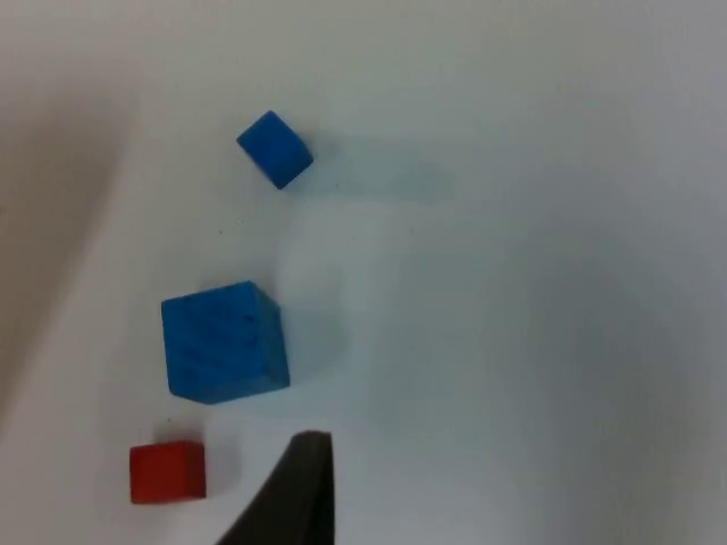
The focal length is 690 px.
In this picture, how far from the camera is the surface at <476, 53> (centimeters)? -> Approximately 42.9 cm
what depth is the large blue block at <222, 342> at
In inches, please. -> Approximately 13.6 in
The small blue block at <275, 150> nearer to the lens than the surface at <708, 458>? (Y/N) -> N
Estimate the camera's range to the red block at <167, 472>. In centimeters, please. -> Approximately 35.2 cm
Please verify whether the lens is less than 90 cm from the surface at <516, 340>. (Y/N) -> Y
